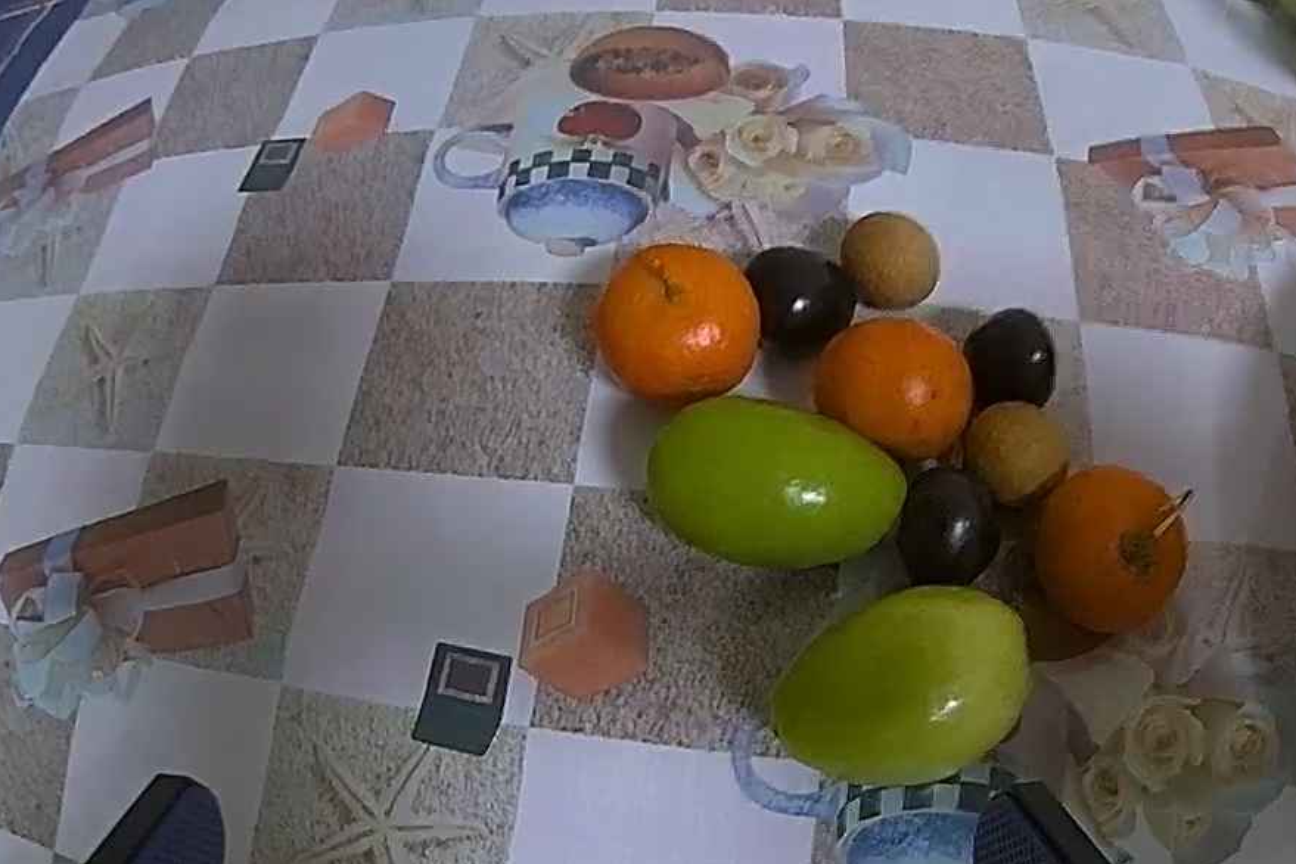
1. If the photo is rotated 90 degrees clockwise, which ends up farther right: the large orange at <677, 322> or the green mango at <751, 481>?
the large orange
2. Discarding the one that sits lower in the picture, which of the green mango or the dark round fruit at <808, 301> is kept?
the dark round fruit
